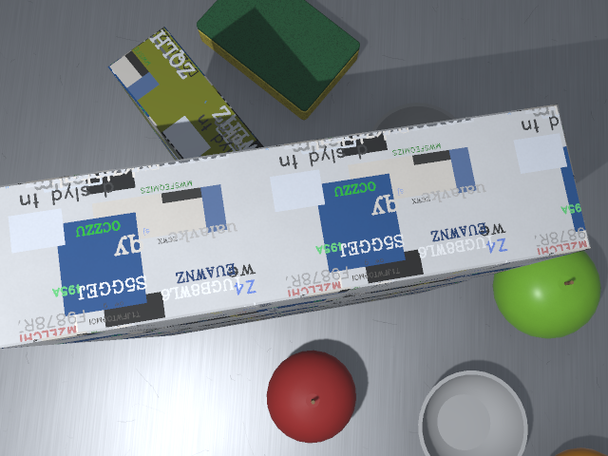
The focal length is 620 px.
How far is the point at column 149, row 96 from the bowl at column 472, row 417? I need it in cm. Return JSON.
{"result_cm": 34}
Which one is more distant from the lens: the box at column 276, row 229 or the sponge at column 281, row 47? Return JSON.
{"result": "sponge"}
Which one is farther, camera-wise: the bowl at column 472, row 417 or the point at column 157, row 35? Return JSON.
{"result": "bowl at column 472, row 417"}
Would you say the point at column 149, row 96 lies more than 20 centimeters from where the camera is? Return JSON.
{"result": true}
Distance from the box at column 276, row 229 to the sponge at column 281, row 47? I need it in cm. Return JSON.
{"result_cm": 33}
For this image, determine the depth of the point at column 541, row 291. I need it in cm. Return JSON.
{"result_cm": 44}
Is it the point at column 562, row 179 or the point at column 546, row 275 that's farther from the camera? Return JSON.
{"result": "point at column 546, row 275"}
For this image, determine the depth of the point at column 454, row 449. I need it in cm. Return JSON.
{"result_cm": 48}
